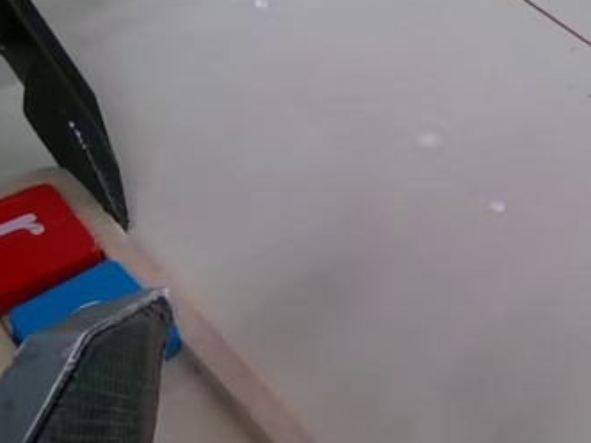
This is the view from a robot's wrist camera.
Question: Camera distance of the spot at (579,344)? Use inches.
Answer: 7.5 inches

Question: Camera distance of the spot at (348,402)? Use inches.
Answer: 6.9 inches

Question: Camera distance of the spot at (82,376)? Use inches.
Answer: 2.8 inches

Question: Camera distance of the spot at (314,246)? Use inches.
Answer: 8.2 inches

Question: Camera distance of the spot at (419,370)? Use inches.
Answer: 7.2 inches

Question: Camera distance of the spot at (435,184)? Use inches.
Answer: 8.9 inches

